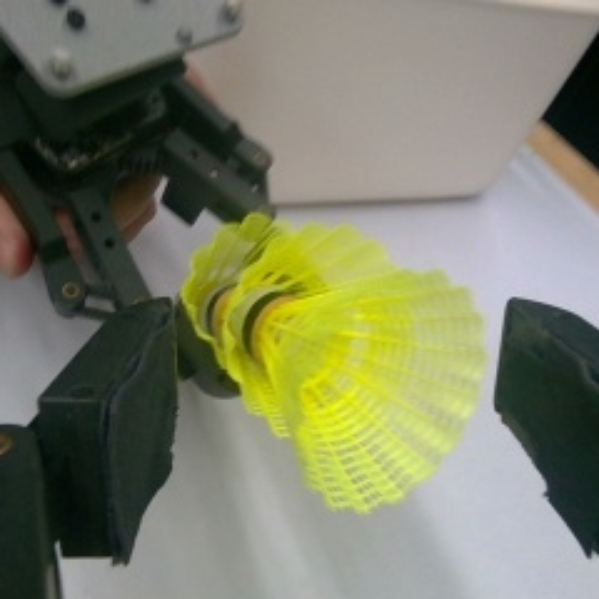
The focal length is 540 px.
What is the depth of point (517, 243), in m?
0.395
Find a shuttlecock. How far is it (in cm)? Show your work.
Position in the image: (395, 348)
Edges: (251, 218), (441, 456)
Size in pixels = √((441 − 251)² + (456 − 218)²) = 305 px
True size ≈ 8.0 cm
Distance from the camera = focal length × true size / size in pixels = 540 × 8.0 / 305 = 14.2 cm
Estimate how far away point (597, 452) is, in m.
0.074
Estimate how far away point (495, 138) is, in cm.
36.3
